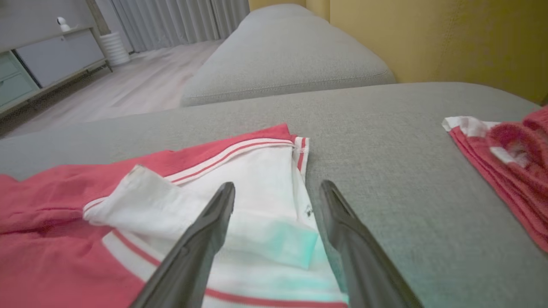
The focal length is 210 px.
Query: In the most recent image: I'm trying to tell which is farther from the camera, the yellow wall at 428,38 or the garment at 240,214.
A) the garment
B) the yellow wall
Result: B
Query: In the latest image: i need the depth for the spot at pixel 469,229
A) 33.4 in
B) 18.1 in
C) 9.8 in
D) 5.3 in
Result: D
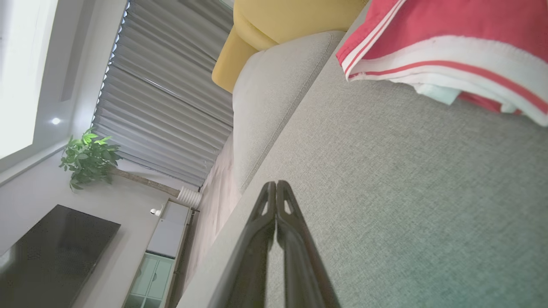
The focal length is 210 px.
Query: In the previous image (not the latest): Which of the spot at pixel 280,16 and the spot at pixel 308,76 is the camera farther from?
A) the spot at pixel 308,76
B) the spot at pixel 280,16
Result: B
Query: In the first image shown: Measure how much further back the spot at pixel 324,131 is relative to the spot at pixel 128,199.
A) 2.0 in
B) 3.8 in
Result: B
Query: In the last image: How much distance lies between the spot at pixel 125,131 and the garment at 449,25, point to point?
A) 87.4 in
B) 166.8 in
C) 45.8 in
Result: B
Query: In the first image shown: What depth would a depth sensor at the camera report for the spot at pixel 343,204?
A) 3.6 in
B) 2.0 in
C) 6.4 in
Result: A
